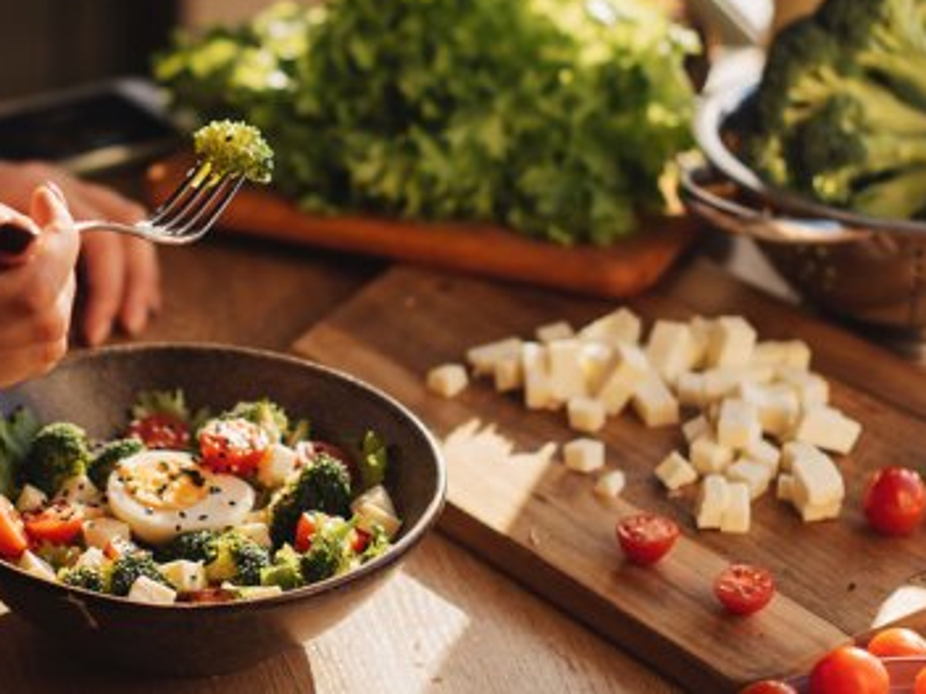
- farther from viewpoint the dark speckled bowl at (209,387) vs the leafy green lettuce at (456,80): leafy green lettuce
- measured depth of the broccoli floret at (922,109) (meters): 1.60
